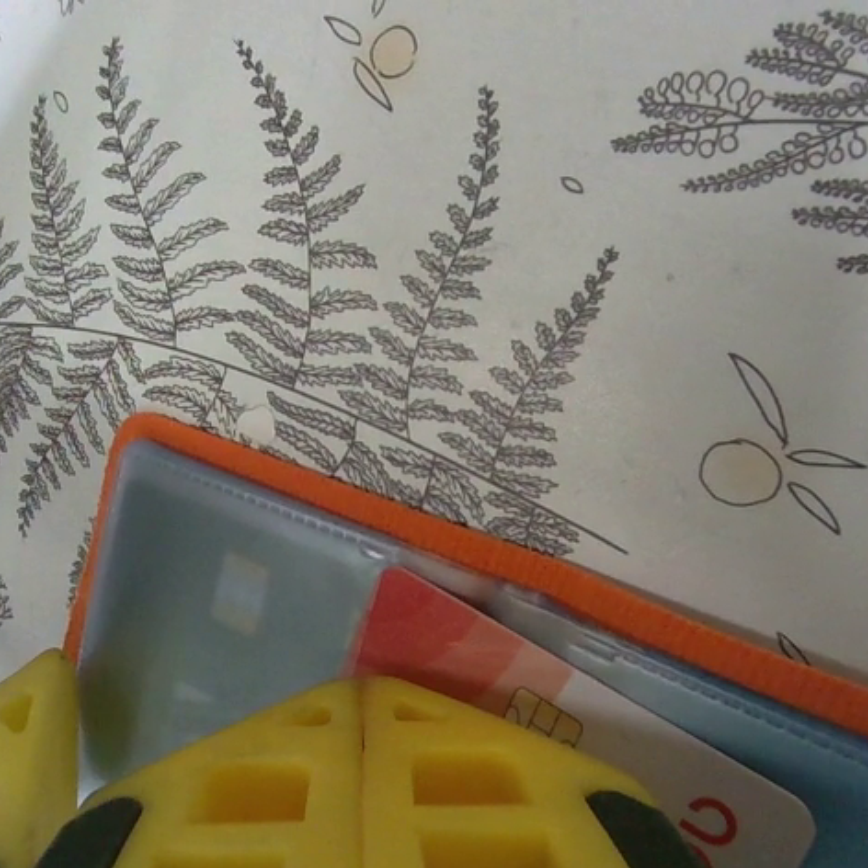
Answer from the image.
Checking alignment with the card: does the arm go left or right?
right

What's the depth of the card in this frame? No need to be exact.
79 millimetres

